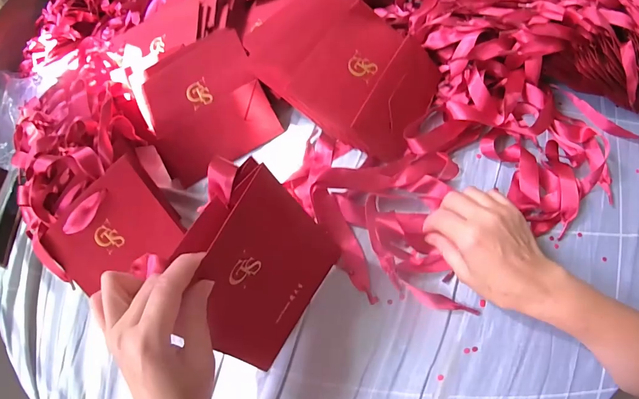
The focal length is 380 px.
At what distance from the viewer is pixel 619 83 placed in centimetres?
32.7

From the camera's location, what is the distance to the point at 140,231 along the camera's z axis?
0.36m

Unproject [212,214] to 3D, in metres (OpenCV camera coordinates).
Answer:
(-0.077, 0.011, 0.262)

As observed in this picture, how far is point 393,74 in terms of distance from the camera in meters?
0.38

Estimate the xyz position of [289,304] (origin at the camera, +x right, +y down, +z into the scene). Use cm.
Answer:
(-2.9, 9.4, 32.9)

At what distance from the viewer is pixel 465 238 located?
0.882 ft

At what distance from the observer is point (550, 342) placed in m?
0.28

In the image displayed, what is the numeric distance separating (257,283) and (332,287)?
0.08 m

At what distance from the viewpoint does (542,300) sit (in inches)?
9.71

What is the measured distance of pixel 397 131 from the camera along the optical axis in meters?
0.38

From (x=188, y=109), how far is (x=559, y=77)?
1.471ft

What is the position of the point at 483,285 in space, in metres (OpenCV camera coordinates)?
(0.126, 0.069, 0.269)

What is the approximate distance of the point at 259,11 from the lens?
0.47 metres

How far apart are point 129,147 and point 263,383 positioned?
0.29 m

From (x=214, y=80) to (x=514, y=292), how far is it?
38.2 centimetres

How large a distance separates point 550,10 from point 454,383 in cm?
42.9

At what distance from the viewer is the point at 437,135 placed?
1.258 feet
